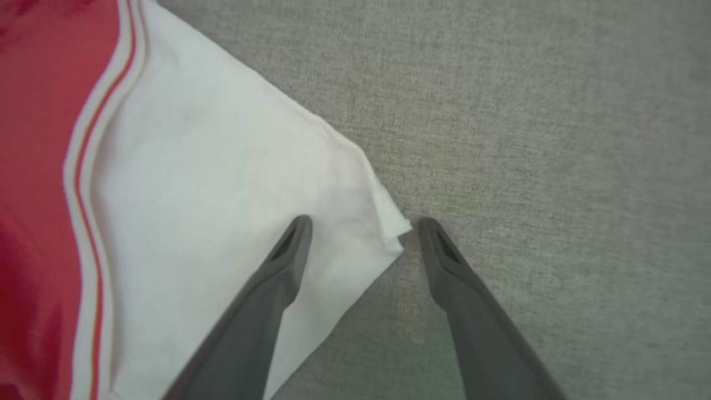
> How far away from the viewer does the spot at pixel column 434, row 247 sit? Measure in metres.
0.088 m or so.
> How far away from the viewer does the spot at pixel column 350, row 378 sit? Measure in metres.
0.099 m or so.
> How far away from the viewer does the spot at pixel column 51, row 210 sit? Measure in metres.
0.107 m or so.
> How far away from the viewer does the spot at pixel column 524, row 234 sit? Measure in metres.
0.092 m or so.
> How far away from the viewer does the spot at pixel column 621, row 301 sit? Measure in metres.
0.090 m or so.
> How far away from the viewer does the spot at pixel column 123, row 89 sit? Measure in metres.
0.099 m or so.
